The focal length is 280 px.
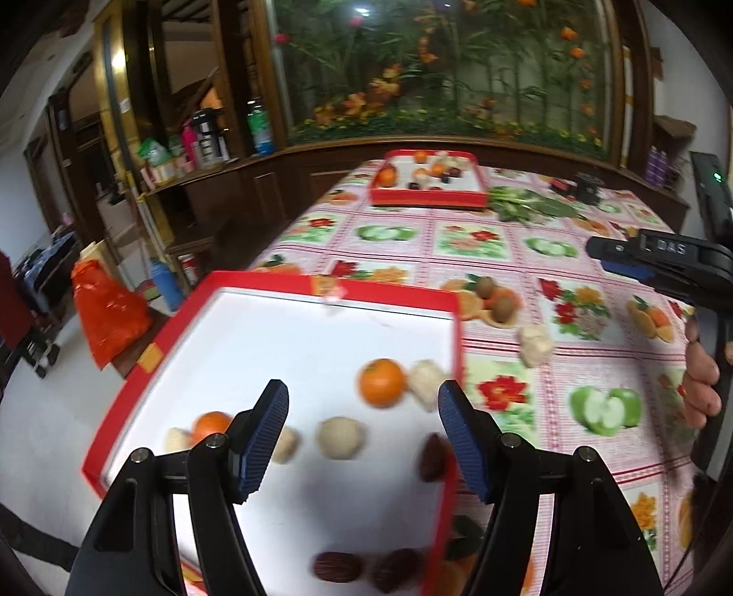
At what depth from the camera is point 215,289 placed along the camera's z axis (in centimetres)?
29.2

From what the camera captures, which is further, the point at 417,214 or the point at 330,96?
the point at 330,96

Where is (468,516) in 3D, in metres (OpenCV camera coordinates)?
(0.063, 0.124, 0.128)

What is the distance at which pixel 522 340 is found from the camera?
207 millimetres

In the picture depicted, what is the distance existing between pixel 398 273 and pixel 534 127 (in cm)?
134.5

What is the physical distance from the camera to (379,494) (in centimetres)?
14.1

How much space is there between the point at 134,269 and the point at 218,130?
5.768ft

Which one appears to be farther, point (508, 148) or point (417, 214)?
point (508, 148)

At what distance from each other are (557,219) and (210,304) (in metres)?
0.543

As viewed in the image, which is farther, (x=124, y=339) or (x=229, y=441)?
(x=124, y=339)

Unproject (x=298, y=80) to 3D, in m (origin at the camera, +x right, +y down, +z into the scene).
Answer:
(-0.327, -1.156, 1.049)

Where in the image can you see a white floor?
[65,428]

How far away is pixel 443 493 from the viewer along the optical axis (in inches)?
4.89

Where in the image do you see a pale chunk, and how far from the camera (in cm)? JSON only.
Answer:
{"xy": [535, 344], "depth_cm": 19.0}

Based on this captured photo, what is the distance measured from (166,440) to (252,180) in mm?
1425

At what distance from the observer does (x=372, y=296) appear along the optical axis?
25.8 cm

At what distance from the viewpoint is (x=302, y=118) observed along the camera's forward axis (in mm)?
1193

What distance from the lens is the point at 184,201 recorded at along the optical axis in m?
1.660

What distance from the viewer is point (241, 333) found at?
0.828ft
